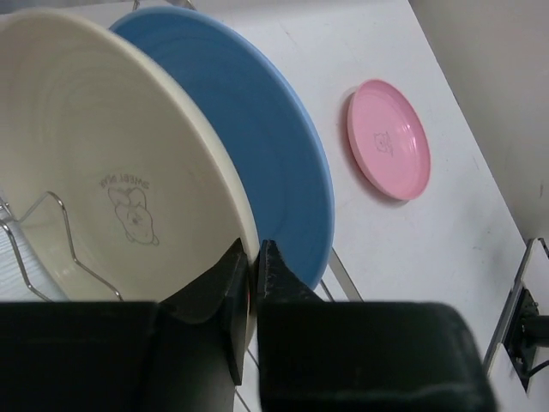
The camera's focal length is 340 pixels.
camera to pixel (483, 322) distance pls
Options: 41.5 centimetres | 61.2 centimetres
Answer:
61.2 centimetres
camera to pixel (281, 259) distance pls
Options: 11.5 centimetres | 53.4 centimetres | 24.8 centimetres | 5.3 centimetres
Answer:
11.5 centimetres
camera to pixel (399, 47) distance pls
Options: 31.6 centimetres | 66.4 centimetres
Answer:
66.4 centimetres
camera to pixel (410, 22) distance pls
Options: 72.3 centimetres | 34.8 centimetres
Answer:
72.3 centimetres
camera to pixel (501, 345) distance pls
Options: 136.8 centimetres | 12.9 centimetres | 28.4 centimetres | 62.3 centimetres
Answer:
62.3 centimetres
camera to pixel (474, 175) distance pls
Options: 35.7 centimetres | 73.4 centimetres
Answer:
73.4 centimetres
